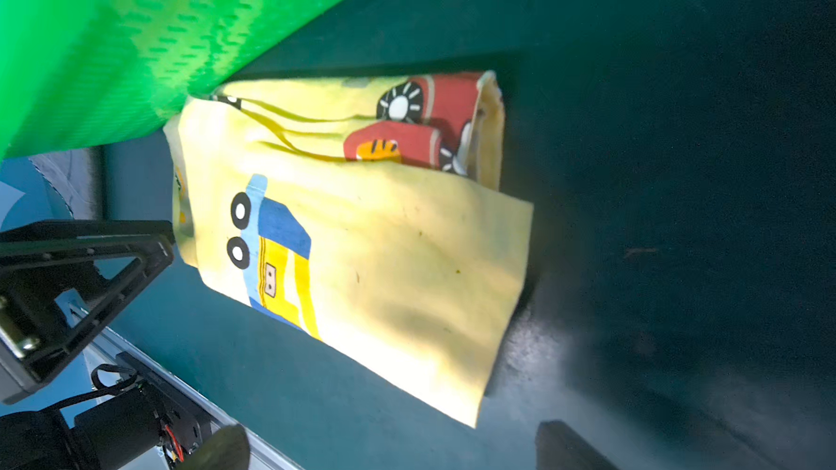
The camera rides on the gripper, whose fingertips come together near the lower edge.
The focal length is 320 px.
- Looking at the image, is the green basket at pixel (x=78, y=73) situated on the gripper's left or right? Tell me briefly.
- Left, I think.
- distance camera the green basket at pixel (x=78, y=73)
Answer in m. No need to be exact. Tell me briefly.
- It's about 0.12 m away.
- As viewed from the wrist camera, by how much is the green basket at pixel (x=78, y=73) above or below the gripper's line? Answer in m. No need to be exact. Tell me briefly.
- Go 0.10 m up.
